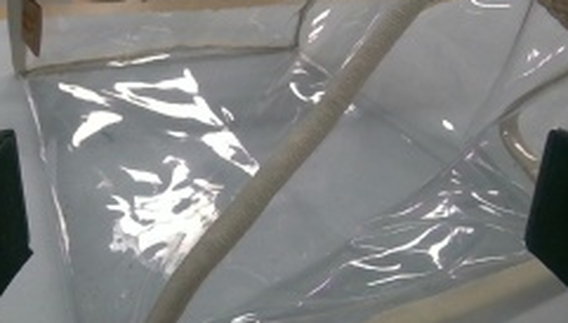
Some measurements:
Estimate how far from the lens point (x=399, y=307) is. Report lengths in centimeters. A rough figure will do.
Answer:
18 centimeters
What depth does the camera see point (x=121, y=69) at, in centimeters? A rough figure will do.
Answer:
32 centimeters
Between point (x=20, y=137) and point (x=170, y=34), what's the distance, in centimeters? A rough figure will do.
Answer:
14 centimeters
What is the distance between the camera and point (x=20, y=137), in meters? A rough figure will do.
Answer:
0.25 meters
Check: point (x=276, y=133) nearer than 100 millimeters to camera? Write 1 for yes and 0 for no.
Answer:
0
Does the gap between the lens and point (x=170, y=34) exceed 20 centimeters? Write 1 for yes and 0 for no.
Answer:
1
